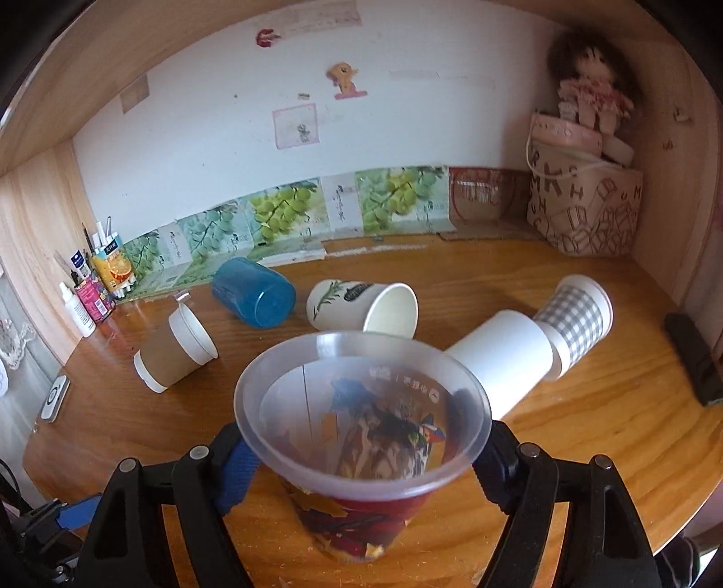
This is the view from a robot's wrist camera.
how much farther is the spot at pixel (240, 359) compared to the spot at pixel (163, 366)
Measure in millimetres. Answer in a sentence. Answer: The spot at pixel (240, 359) is farther by 50 mm.
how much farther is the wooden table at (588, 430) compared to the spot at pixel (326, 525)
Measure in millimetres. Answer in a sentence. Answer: The wooden table at (588, 430) is farther by 79 mm.
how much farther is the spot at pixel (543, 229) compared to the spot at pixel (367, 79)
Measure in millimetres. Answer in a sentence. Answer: The spot at pixel (543, 229) is farther by 82 mm.
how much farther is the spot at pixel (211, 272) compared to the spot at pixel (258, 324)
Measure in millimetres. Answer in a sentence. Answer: The spot at pixel (211, 272) is farther by 164 mm.
